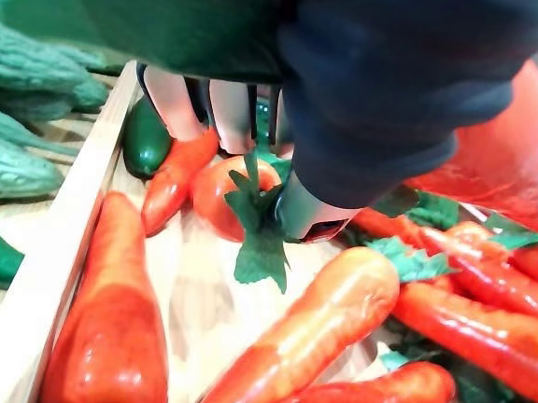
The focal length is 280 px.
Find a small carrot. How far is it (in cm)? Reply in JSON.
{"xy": [168, 189], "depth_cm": 20.5}
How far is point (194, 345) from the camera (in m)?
0.149
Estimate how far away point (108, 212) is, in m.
0.155
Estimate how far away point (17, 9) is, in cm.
6.2
